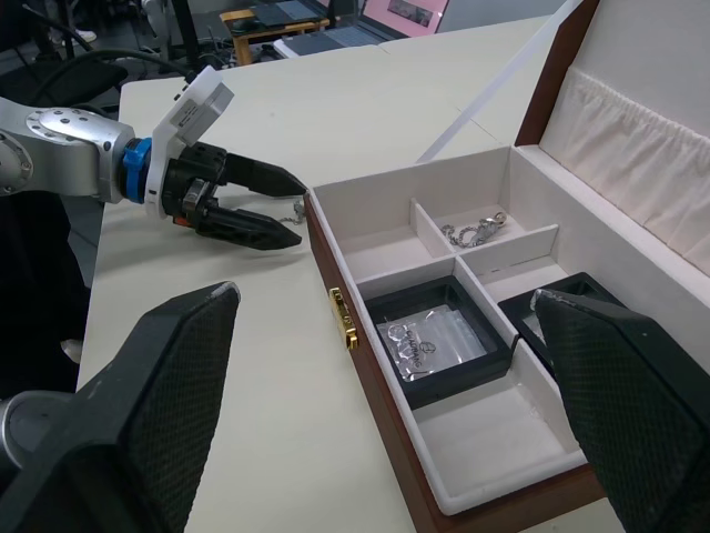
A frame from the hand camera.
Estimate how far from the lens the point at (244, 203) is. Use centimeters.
39.6 centimeters, roughly.
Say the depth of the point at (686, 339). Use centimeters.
22.5 centimeters.
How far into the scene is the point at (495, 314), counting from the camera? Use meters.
Somewhere near 0.255 meters.
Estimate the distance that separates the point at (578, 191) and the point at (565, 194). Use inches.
It's about 0.5 inches.
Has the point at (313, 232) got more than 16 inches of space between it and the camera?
no
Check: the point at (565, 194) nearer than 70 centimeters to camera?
yes
